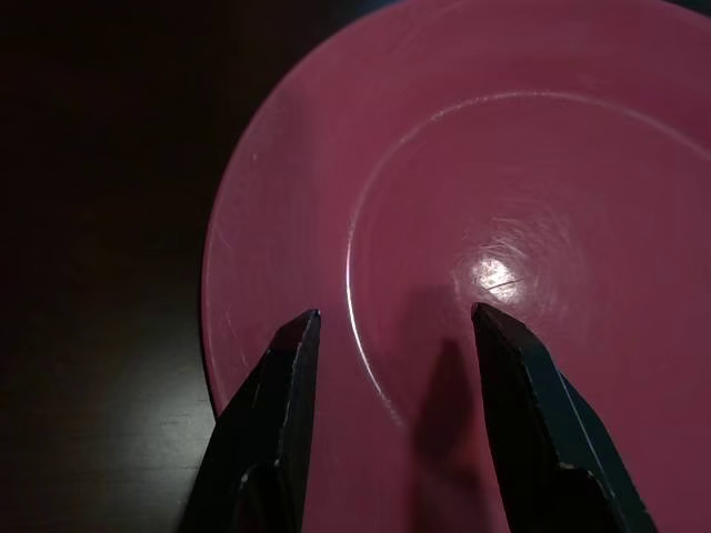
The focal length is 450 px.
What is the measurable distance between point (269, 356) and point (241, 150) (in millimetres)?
59

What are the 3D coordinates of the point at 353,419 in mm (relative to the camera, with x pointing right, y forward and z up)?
(-1, 105, -36)

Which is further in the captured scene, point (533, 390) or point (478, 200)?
point (478, 200)

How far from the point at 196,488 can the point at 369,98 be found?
112mm

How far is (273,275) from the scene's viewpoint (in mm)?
114

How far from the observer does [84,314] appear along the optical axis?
0.116 metres

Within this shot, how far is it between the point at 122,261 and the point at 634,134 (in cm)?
16.4

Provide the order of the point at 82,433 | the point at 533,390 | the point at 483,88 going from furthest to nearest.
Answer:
the point at 483,88
the point at 82,433
the point at 533,390

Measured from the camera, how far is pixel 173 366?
0.373 feet

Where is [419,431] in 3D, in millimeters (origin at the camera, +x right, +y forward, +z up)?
(14, 104, -38)

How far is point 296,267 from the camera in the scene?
11.7 centimetres

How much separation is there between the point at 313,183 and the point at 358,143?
0.020 meters

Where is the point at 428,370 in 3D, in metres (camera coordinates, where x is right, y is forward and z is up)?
(0.017, 0.112, -0.026)

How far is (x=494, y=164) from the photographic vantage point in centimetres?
13.9

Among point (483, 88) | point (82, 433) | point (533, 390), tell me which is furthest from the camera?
point (483, 88)

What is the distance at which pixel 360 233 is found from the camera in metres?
0.127

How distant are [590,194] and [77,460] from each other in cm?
15.6

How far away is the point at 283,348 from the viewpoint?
8.5cm

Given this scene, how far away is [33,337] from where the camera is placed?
11.2 centimetres

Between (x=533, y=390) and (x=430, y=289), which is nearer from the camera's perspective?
(x=533, y=390)

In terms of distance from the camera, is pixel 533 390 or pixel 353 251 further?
pixel 353 251

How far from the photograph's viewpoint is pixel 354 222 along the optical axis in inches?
5.02

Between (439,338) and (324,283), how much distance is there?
0.033m
